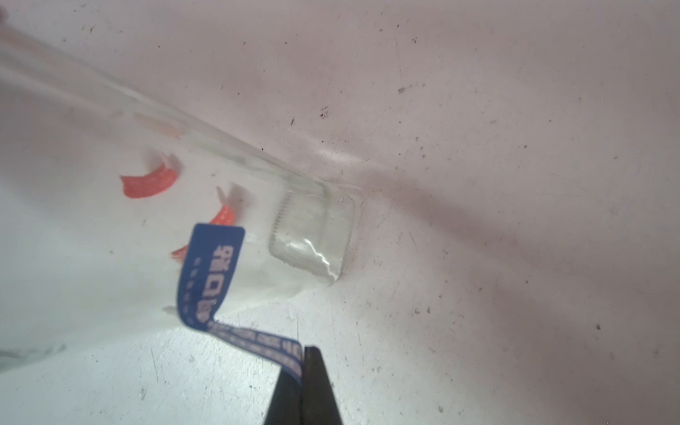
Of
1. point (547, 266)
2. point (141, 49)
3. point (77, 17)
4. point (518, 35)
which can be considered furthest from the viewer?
point (77, 17)

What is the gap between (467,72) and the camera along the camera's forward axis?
0.210m

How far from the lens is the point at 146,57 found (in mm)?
262

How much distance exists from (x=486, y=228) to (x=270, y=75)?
0.581 ft

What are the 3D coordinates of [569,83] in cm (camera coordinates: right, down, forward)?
(13.3, -7.1, 19.8)

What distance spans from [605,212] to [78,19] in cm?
45.8

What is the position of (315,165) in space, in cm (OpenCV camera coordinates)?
(-1.8, -3.1, 21.7)

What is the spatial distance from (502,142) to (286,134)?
0.138 metres

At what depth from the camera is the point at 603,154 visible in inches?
7.47

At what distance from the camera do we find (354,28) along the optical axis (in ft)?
0.751

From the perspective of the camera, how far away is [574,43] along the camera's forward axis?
0.660 feet

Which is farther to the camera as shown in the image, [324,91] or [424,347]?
[324,91]

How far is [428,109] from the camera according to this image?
0.210m

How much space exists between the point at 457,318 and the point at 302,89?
170mm

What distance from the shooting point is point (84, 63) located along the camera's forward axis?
0.899ft

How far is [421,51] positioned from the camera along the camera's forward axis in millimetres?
217

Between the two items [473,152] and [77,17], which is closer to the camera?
[473,152]

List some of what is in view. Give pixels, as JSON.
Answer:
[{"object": "blue label", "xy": [211, 275]}, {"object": "bottle", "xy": [63, 244]}]
